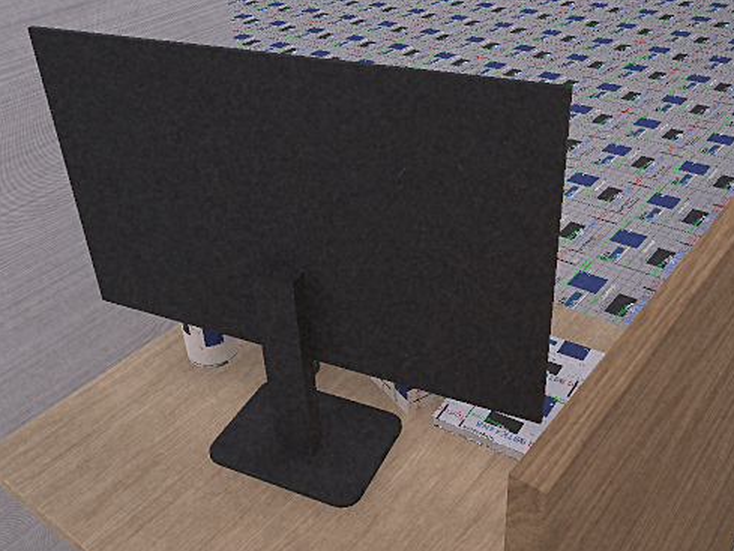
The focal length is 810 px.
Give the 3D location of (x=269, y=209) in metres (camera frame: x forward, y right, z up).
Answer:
(0.885, -0.107, 0.073)

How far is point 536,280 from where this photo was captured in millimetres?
780

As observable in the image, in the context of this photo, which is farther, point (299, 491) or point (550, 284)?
point (299, 491)

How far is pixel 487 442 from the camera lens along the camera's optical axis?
105.3 centimetres

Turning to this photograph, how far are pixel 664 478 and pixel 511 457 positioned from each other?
439mm

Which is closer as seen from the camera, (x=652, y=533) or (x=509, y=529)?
(x=509, y=529)

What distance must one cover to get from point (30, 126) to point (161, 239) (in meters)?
0.410

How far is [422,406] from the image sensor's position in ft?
3.672

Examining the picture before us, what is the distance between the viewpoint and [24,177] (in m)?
1.260

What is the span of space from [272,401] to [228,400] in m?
0.157

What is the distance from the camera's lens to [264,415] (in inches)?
43.73

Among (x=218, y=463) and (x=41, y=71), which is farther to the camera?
(x=218, y=463)

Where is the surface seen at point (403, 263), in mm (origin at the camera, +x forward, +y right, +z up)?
(842, 38, 13)

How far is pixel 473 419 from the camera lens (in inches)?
42.38

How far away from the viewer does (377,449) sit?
3.438 ft

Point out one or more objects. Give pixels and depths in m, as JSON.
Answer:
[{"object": "monitor", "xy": [320, 228], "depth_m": 0.867}]

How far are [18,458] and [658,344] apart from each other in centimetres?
90.7

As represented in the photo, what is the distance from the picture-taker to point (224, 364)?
3.971 ft
